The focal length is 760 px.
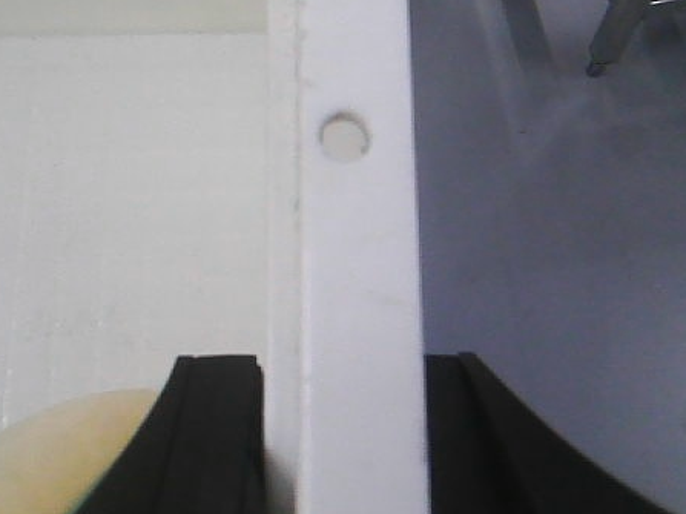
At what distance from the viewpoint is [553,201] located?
1.266m

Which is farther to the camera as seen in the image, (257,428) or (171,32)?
(171,32)

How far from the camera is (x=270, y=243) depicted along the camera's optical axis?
0.319 ft

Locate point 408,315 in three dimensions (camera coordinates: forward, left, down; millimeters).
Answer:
(89, -8, 7)

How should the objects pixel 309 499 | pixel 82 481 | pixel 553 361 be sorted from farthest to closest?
pixel 553 361
pixel 82 481
pixel 309 499

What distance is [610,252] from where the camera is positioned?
123.0 centimetres

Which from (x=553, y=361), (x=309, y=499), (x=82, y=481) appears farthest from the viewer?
(x=553, y=361)

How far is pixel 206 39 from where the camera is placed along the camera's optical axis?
328 millimetres

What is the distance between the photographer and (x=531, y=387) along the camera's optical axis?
1.197 meters

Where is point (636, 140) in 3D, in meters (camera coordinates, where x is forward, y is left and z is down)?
(1.297, -0.496, -0.199)

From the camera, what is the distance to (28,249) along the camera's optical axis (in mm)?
317

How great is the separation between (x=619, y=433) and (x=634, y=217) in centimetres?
34.6

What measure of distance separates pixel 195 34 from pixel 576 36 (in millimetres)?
1201

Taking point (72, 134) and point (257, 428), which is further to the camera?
point (72, 134)

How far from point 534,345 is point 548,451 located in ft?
3.769

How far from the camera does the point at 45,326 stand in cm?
31.0

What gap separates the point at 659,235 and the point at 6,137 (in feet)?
3.677

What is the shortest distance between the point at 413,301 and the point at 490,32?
1.398 metres

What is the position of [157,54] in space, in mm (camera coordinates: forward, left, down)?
(327, 82, -89)

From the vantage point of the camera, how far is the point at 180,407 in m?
0.099

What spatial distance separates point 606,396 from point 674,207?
335 mm

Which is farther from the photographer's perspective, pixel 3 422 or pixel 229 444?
pixel 3 422

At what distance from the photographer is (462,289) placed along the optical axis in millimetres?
1233
